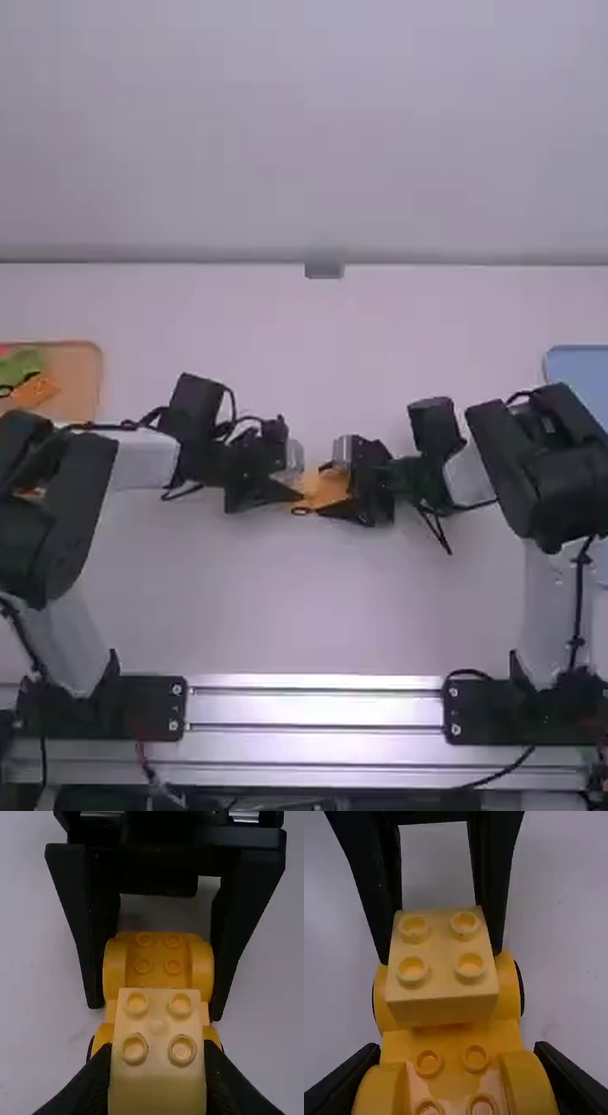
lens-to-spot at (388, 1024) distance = 93 mm.
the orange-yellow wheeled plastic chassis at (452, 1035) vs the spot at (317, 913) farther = The spot at (317, 913).
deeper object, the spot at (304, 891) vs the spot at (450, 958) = The spot at (304, 891).
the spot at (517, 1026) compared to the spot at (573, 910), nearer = The spot at (517, 1026).
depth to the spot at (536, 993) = 124 mm.
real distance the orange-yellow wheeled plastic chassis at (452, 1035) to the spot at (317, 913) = 149 mm.
